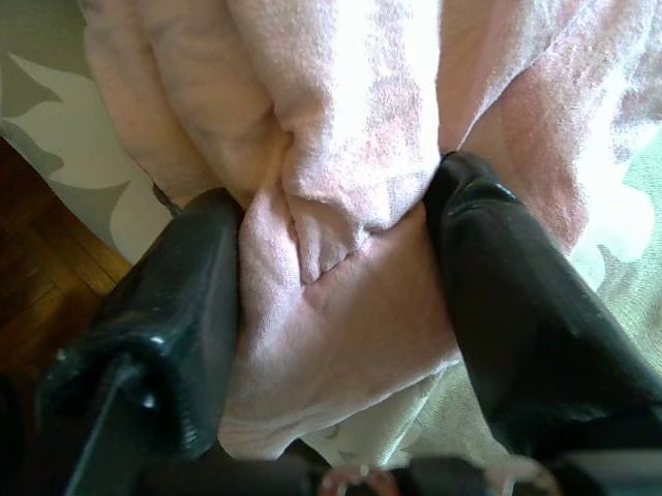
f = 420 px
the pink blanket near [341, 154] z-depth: 7.3 cm
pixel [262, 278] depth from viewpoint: 7.8 cm
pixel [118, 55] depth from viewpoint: 8.6 cm
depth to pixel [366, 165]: 7.6 cm
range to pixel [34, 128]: 10.8 cm
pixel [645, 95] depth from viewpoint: 9.1 cm
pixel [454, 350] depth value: 8.9 cm
